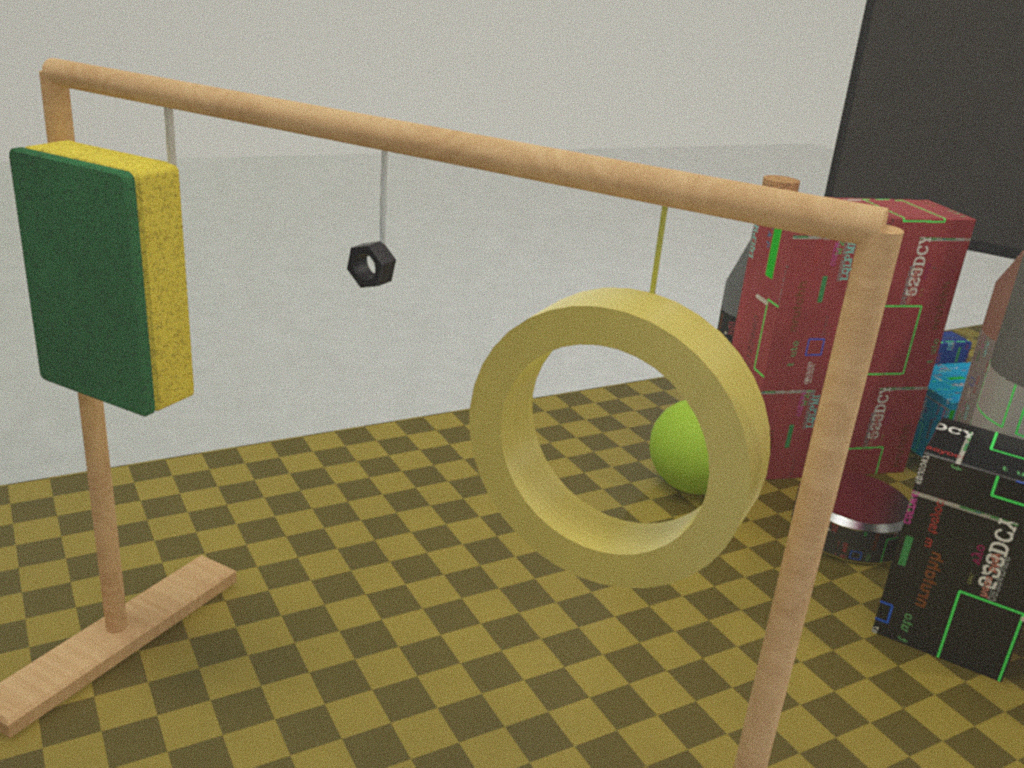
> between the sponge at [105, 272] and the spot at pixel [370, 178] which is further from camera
spot at pixel [370, 178]
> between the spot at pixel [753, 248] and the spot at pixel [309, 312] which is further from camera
spot at pixel [309, 312]
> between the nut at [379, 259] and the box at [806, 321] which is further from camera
box
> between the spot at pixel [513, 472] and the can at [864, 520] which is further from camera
can at [864, 520]
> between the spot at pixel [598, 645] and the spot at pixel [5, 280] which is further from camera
spot at pixel [5, 280]
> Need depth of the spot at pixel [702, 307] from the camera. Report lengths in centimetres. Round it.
328
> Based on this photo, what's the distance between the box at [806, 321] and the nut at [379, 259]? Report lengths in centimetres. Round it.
47
